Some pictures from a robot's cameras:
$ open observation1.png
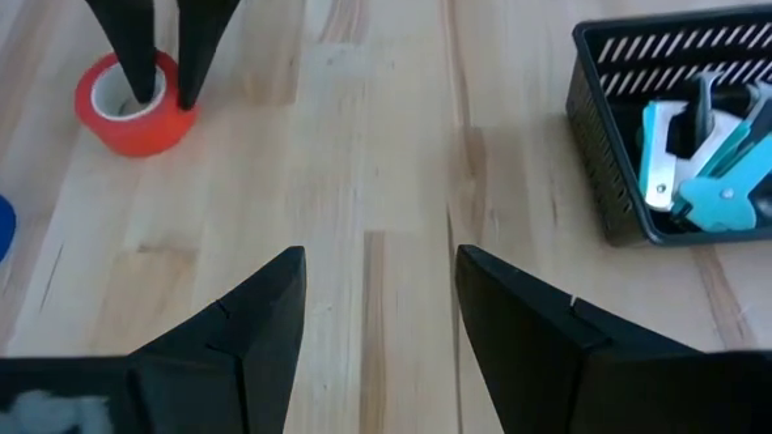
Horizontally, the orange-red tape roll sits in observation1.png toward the left.
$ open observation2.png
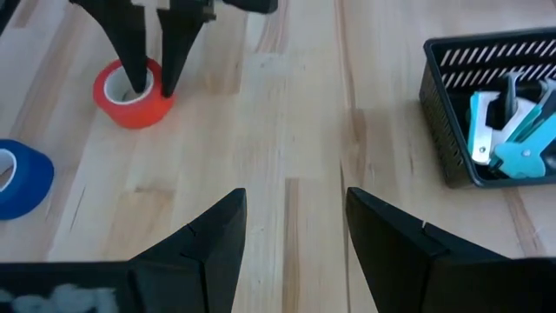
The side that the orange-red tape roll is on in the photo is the left.
